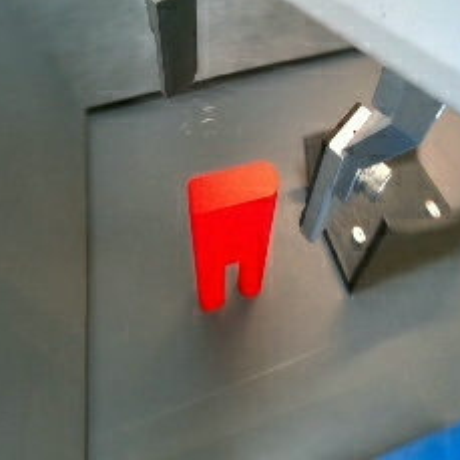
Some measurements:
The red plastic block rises 10.1 cm from the table.
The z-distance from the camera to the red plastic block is 17.4 cm.
